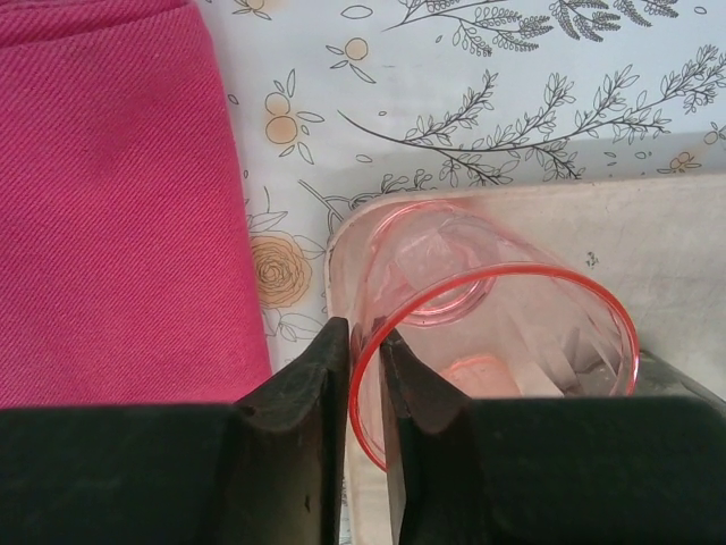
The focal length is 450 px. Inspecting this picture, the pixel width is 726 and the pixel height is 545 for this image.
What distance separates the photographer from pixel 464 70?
0.572 ft

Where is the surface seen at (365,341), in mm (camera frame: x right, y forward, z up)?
(2, 124, -19)

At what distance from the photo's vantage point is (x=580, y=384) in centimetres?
21.6

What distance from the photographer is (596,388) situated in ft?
0.69

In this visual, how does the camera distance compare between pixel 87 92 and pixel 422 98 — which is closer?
pixel 87 92

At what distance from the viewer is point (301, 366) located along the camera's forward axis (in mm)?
101

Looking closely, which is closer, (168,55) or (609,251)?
(168,55)

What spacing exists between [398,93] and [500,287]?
10.0cm

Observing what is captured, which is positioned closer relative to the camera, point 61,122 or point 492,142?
point 61,122

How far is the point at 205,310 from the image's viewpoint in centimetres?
18.6

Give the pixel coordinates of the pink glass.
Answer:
(488, 329)

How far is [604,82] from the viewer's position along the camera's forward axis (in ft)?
0.59

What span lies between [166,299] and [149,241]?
2.5cm

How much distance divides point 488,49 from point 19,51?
0.512 feet

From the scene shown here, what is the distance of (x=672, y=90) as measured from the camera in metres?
0.18

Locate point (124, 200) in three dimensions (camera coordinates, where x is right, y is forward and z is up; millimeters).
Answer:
(-85, 161, 27)

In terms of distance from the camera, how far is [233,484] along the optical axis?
1.33 inches

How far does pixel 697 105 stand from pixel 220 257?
209 millimetres
